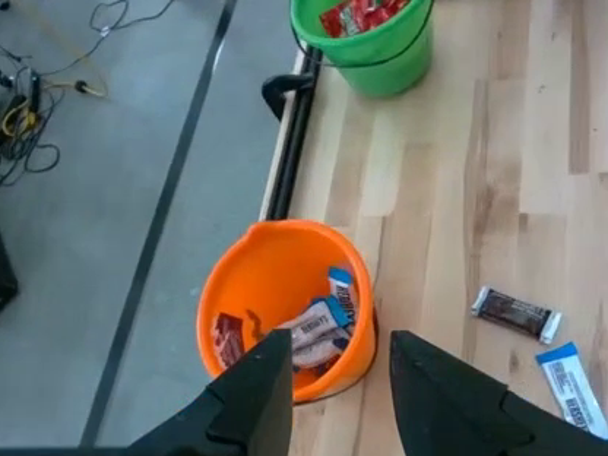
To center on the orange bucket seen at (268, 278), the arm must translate left.
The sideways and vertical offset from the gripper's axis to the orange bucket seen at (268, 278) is 44 millimetres to the left and 125 millimetres down.
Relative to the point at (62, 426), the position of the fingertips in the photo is higher.
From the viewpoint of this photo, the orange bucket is 498 millimetres away.
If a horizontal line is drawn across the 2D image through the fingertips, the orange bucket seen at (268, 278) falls above it.
